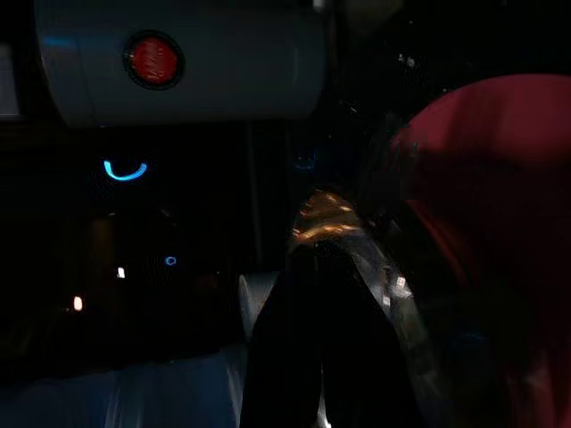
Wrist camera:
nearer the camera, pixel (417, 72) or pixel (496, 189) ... pixel (496, 189)
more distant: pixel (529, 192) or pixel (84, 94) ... pixel (84, 94)
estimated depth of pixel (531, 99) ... 0.137 m
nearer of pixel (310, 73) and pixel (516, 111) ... pixel (516, 111)
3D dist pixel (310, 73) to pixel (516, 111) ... 0.240 m
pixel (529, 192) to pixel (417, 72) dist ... 0.120 m
